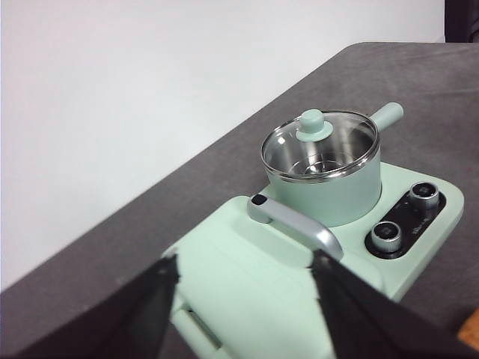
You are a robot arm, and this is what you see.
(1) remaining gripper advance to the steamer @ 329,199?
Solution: approx. 0.283m
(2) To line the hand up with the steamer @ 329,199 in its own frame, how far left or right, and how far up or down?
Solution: right 0.104m, then down 0.100m
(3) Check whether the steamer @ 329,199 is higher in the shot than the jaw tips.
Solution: yes
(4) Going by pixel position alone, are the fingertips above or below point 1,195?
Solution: below
